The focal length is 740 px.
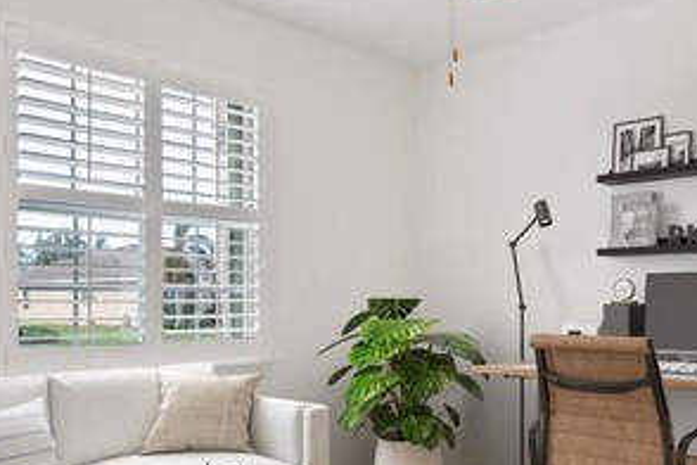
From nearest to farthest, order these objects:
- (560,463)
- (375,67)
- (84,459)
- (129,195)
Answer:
(560,463)
(84,459)
(129,195)
(375,67)

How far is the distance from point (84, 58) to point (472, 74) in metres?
2.31

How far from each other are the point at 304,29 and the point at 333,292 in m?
1.60

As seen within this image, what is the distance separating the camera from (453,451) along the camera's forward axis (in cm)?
482

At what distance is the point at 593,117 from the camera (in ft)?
13.7

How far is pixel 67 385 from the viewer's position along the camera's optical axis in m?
3.41

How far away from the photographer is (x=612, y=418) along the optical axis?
2437 millimetres

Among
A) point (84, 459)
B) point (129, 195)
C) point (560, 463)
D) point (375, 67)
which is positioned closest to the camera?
point (560, 463)

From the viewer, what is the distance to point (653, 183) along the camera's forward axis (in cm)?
384

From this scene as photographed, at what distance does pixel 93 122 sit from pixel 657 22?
2941mm

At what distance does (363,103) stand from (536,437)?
2.88 meters

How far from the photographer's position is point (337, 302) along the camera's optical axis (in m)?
4.74

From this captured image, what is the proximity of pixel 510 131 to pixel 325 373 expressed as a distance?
1.91 m

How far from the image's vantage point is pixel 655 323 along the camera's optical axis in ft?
11.7

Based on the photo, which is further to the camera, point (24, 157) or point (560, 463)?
point (24, 157)

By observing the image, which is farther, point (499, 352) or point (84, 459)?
point (499, 352)

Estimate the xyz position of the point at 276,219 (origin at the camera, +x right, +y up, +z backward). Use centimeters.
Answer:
(-39, 6, -451)

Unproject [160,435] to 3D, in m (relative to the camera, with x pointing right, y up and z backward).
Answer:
(-0.82, -0.92, -3.46)

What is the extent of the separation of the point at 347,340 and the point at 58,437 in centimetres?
187

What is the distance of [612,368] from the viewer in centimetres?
240

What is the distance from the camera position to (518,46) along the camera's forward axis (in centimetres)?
465

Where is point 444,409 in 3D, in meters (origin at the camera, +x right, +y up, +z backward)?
(0.61, -1.11, -4.53)

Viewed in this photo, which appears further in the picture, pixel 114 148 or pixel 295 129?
pixel 295 129
